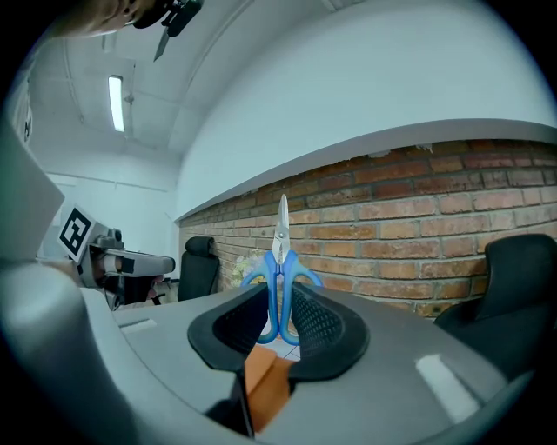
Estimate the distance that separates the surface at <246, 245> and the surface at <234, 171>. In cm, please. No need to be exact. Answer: 41 cm
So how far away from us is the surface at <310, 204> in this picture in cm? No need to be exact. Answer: 49 cm
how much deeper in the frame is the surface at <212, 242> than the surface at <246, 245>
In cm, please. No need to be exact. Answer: 33 cm
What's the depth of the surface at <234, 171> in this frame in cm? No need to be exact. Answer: 63 cm
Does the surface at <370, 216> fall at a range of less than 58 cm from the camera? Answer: yep
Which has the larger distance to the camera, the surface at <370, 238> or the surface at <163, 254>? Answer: the surface at <163, 254>
